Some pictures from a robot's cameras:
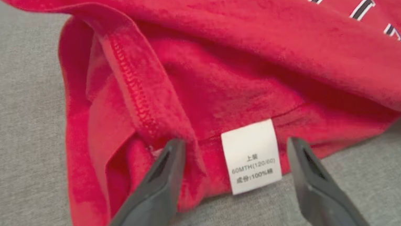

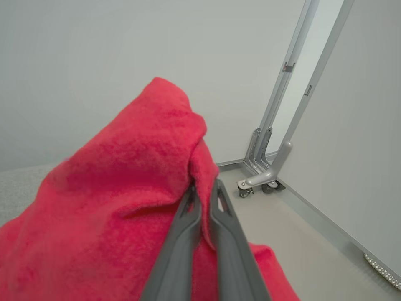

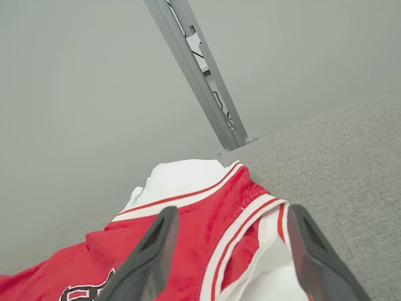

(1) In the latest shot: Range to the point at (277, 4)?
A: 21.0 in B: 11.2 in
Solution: A
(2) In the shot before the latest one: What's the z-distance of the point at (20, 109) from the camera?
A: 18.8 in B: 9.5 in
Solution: A
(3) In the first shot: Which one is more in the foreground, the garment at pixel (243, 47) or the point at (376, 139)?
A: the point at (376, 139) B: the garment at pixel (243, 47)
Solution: B
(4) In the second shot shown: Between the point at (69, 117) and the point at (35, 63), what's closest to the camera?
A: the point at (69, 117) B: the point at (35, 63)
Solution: B
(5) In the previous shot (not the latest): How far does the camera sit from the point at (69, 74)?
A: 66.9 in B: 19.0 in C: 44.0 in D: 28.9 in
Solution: B
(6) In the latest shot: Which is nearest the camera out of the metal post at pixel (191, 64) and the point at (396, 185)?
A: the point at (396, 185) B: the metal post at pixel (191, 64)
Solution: A
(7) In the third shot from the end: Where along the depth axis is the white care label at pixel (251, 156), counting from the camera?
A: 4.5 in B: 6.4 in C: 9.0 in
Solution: A
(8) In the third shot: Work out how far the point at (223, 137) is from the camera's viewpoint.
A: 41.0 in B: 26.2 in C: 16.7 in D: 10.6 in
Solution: B
